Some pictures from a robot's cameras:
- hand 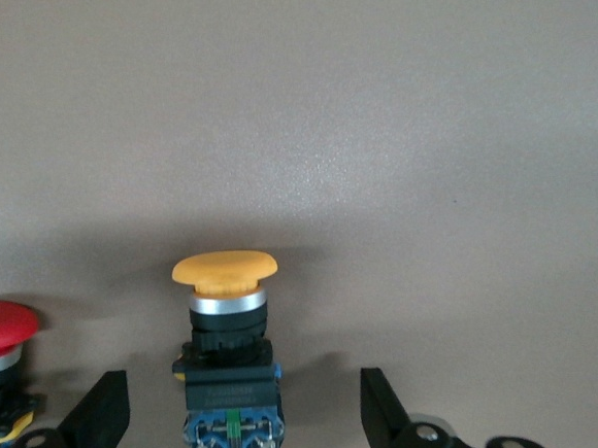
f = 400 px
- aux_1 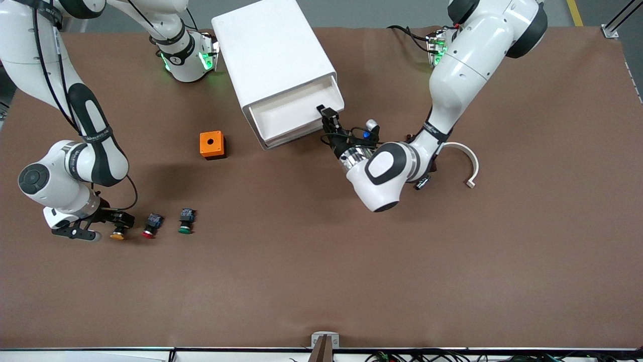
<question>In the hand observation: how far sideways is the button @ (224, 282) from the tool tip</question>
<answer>0.7 centimetres left</answer>
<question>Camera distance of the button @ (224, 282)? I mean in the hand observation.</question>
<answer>15.2 centimetres</answer>
